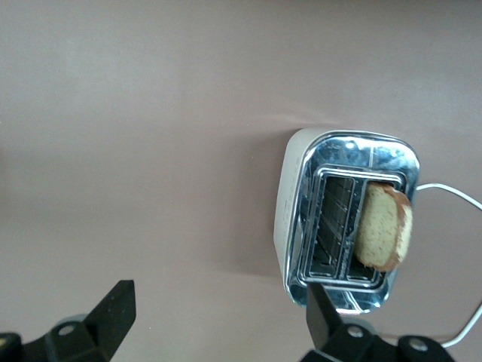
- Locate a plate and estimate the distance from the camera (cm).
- not in the image
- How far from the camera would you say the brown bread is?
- 35.0cm
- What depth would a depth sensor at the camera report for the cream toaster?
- 37.8cm
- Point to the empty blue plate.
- not in this picture
